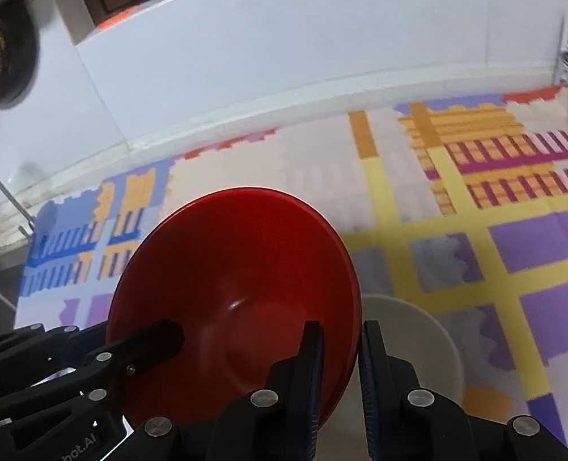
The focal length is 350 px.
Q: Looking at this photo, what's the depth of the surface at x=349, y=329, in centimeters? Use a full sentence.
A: The estimated depth of the surface at x=349, y=329 from the camera is 10.5 cm.
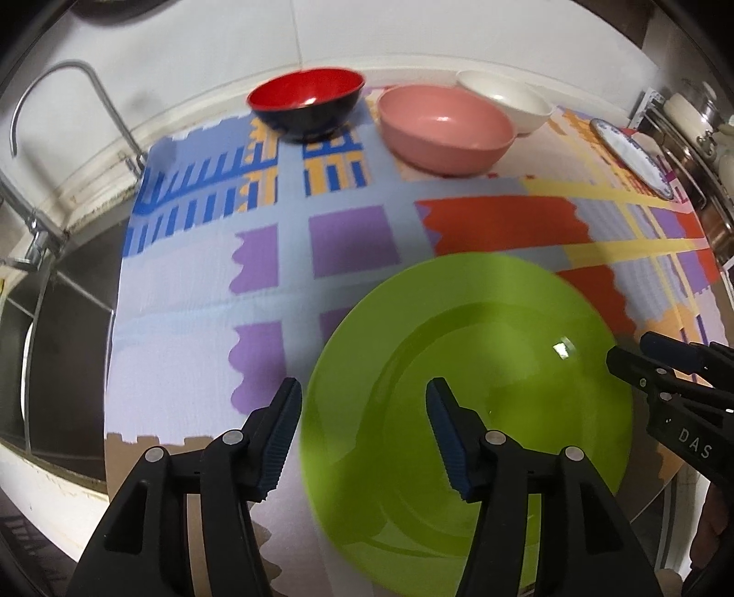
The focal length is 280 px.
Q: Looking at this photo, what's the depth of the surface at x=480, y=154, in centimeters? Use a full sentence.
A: The estimated depth of the surface at x=480, y=154 from the camera is 17.0 cm.
